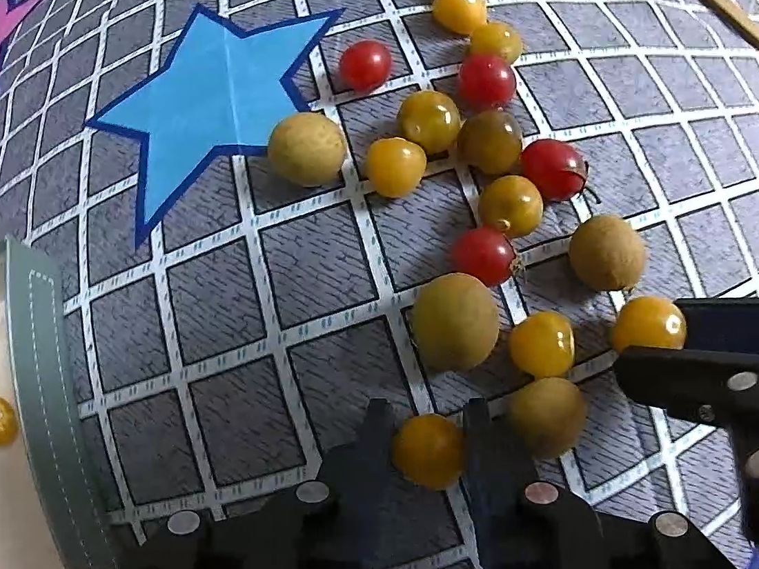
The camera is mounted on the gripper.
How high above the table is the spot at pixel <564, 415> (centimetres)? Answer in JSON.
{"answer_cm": 1.8}
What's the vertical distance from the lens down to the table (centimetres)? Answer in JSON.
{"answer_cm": 13.1}
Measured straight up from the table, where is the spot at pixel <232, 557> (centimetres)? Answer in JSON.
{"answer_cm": 6.0}
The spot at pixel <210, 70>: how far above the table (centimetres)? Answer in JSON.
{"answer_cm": 0.0}
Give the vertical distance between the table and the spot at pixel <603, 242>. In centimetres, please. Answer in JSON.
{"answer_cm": 1.9}
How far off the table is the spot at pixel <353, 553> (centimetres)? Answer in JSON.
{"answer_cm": 5.8}
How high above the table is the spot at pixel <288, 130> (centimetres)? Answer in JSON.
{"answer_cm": 2.2}
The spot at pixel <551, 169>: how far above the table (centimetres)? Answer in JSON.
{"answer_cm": 1.6}
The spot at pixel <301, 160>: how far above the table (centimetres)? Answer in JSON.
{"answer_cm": 1.9}
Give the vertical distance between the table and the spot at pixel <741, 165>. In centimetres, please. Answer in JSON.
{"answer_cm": 0.0}
